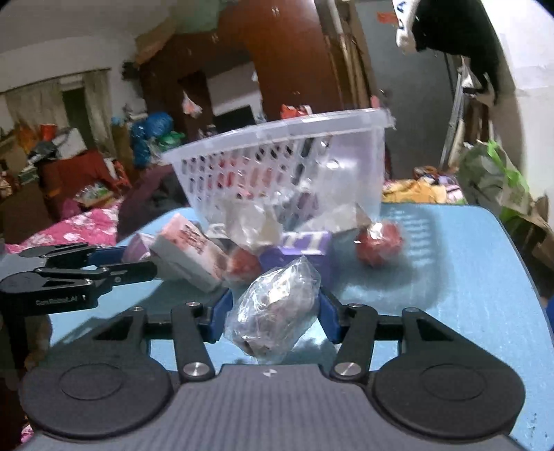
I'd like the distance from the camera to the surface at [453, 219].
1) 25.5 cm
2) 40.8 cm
1) 25.5 cm
